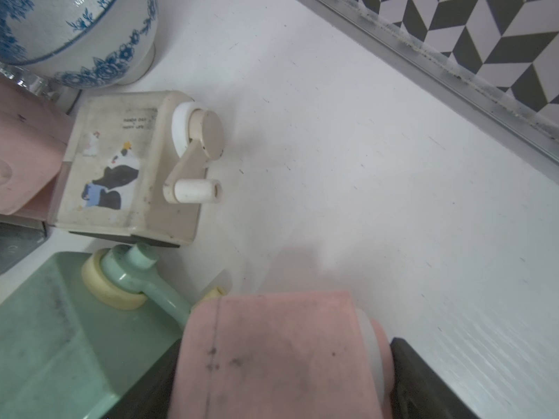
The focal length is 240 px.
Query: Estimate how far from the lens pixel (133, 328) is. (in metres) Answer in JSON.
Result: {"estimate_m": 0.108}
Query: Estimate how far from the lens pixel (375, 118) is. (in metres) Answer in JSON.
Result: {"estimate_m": 0.162}
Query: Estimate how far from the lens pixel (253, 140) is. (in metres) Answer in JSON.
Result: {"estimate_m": 0.168}
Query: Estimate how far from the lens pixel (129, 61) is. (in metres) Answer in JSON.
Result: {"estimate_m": 0.164}
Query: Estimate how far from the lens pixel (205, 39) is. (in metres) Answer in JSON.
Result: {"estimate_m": 0.199}
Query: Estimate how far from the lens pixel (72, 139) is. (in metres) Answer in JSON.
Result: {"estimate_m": 0.129}
